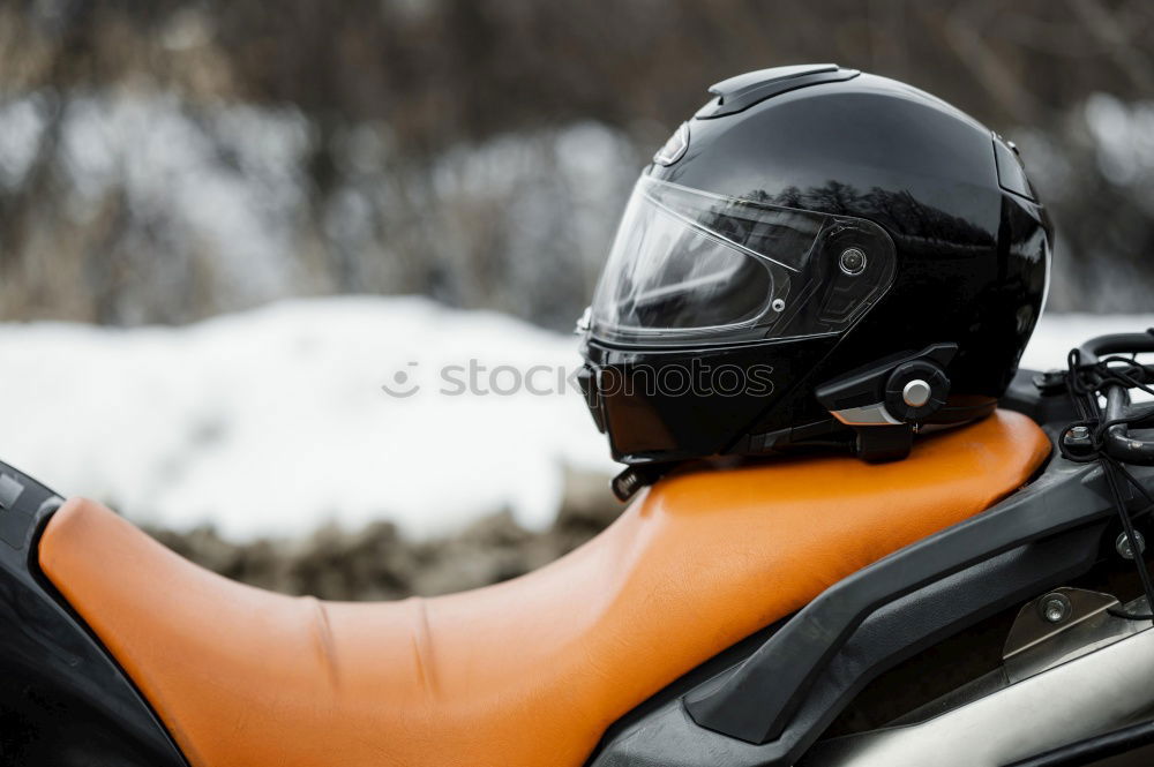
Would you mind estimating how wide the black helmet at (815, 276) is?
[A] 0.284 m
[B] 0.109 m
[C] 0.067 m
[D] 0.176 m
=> A
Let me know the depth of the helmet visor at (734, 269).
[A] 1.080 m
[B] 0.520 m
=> A
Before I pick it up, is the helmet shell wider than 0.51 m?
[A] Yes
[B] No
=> B
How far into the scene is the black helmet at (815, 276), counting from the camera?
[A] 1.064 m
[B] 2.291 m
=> A
